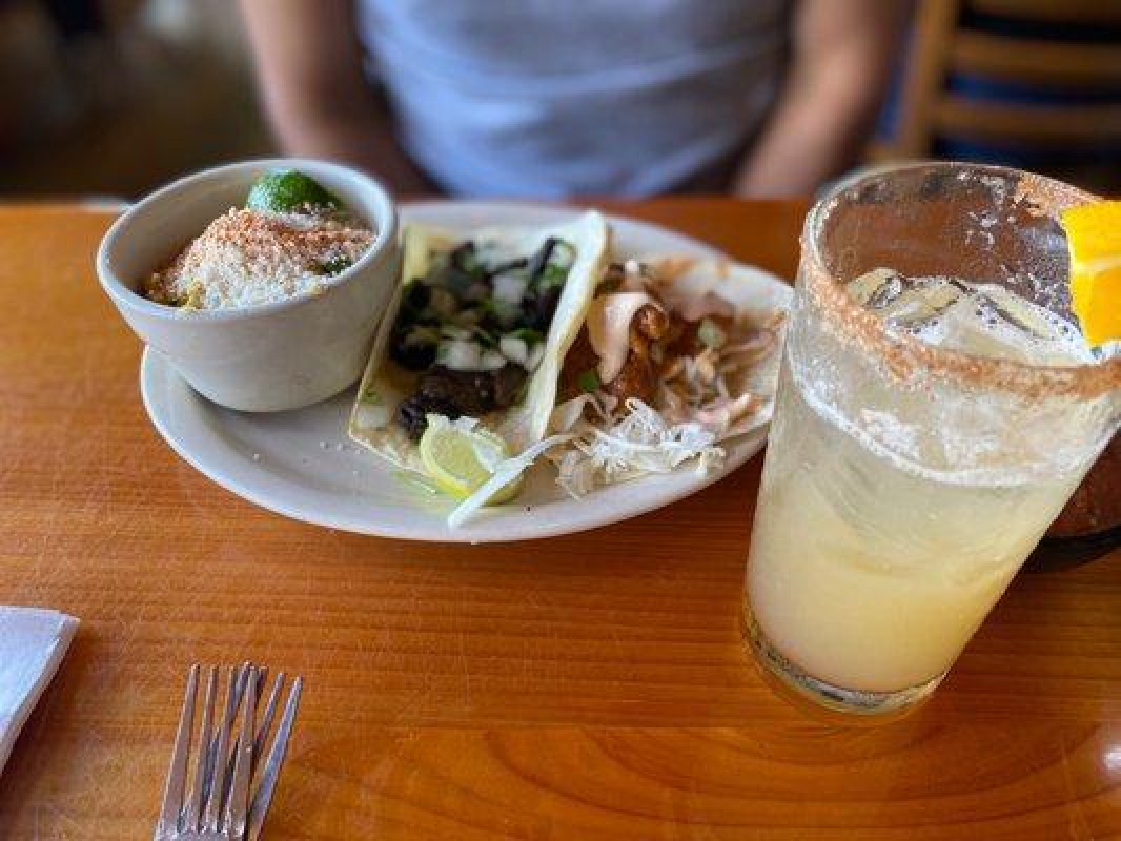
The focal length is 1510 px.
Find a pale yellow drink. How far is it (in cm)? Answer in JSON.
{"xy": [890, 511], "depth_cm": 45.3}
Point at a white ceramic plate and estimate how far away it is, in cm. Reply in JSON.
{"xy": [362, 480], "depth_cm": 55.3}
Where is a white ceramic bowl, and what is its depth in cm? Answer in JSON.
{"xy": [255, 333], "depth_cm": 53.6}
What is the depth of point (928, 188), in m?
0.486
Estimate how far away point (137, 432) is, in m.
0.592
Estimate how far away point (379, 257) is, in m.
0.559
